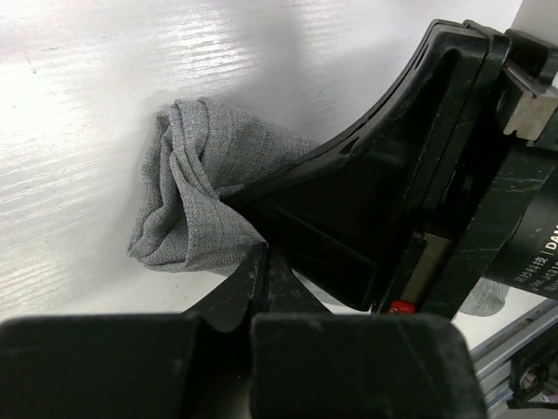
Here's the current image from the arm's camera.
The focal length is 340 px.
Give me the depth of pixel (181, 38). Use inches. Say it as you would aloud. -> six inches
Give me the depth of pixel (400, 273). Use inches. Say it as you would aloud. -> four inches
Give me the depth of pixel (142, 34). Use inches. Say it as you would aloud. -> six inches
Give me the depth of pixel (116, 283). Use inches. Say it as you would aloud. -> seven inches
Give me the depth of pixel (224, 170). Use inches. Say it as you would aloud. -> six inches
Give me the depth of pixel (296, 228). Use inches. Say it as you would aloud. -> five inches
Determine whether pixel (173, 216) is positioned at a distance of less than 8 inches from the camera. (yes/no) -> yes
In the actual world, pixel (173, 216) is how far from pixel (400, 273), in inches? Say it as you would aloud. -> four inches
